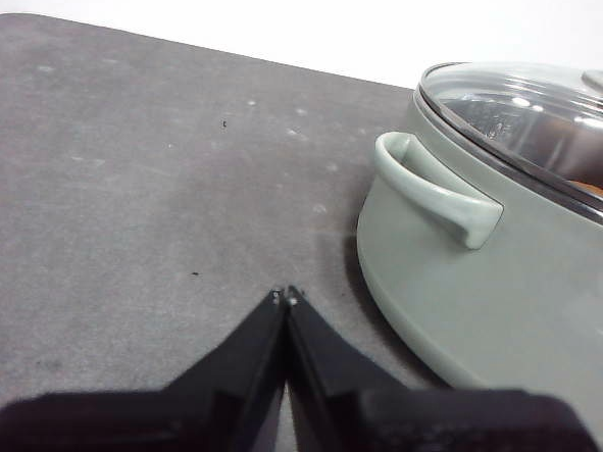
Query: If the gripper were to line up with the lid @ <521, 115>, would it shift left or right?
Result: That's right.
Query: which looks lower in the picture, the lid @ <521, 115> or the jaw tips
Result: The jaw tips are lower in the picture.
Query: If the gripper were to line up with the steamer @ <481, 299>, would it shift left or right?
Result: That's right.
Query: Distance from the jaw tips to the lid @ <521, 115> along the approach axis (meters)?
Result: 0.226 m ahead.
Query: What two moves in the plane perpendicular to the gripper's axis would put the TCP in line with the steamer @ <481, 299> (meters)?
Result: It's 0.102 m to the right and 0.057 m down.
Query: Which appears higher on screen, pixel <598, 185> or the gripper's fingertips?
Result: In the picture, pixel <598, 185> appears higher than the gripper's fingertips.
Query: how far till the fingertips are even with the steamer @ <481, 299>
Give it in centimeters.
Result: Still 9.4 cm.
